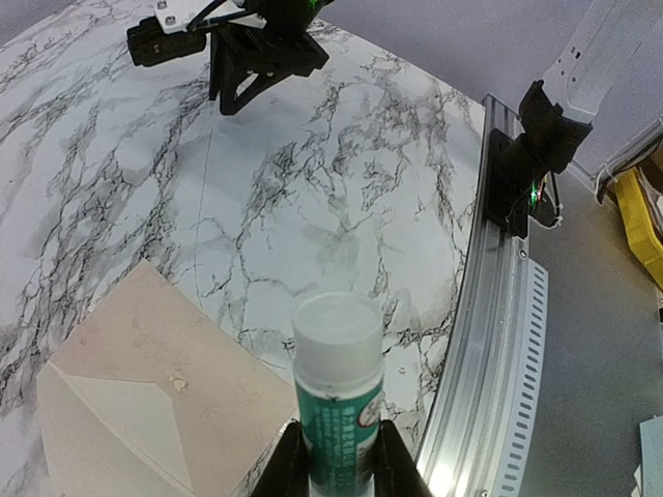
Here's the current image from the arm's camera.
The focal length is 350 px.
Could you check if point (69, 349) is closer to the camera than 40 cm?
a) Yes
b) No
a)
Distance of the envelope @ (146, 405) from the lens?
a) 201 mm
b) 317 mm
a)
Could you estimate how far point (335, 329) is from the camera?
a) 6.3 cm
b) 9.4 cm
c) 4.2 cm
a)
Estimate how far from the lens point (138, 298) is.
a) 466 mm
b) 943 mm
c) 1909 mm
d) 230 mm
d)
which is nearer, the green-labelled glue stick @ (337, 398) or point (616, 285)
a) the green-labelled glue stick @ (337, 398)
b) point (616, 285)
a)
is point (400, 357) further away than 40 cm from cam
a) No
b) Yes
a)
